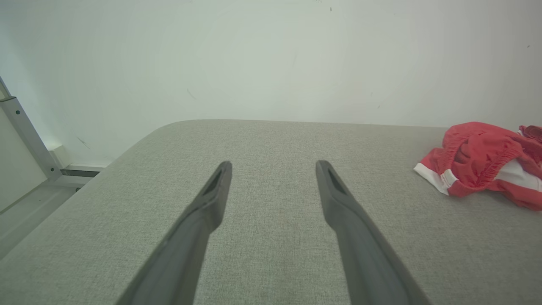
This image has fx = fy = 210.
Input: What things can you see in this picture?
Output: A crumpled piece of clothing lies on a fabric-like surface in front of a plain wall, with two gripper fingers in the foreground and a pale frame-like structure at the left.
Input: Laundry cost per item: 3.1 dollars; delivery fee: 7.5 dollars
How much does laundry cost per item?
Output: 3.1 dollars
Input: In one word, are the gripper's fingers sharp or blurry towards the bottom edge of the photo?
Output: Blurry
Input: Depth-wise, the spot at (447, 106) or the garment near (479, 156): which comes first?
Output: the garment near (479, 156)
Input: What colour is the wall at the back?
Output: The wall is white with a slight cool tint.
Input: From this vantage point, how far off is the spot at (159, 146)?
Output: around 395mm
